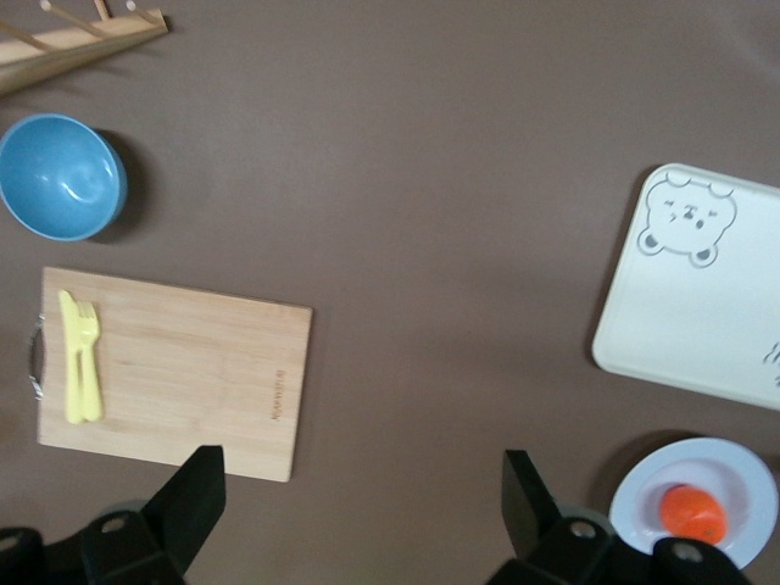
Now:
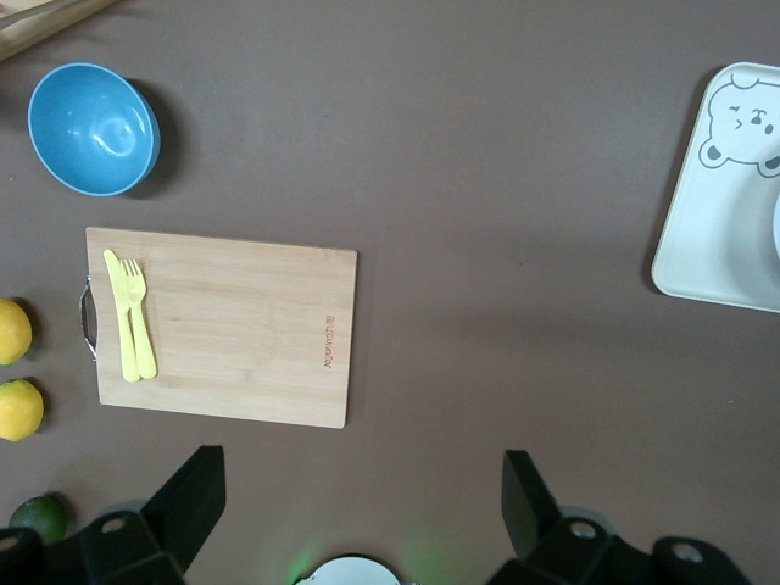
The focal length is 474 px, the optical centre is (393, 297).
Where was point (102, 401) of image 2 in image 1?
[42, 441]
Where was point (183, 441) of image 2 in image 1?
[122, 487]
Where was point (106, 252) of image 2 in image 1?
[62, 293]
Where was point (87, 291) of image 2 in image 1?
[38, 330]
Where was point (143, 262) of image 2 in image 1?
[98, 305]
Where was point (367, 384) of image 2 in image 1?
[314, 439]
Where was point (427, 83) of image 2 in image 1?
[388, 157]
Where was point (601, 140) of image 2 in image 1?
[548, 222]
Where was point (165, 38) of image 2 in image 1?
[141, 95]
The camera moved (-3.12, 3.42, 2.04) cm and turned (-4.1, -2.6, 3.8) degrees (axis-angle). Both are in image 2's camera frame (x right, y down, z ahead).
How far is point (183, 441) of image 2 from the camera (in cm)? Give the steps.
In image 1: (122, 487)
Lens distortion: small
Without the rotation = (122, 487) rotated by (4.1, 2.6, -3.8) degrees = (168, 461)
Parallax in y = 461 − 441 = 20 px
Pixels from centre = 461 − 297 = 164 px
Depth = (focal length × move down − pixels from centre × move ahead) ÷ parallax = (474 × 3.42 − 164 × 2.04) ÷ 20 = (1621.08 − 334.56) ÷ 20 = 1286.52 ÷ 20 = 64.3 cm
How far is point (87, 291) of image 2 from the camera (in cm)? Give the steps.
In image 1: (38, 330)
Lens distortion: small
Without the rotation = (38, 330) rotated by (4.1, 2.6, -3.8) degrees = (74, 317)
Parallax in y = 317 − 291 = 26 px
Pixels from centre = 317 − 297 = 20 px
Depth = (focal length × move down − pixels from centre × move ahead) ÷ parallax = (474 × 3.42 − 20 × 2.04) ÷ 26 = (1621.08 − 40.8) ÷ 26 = 1580.28 ÷ 26 = 60.8 cm
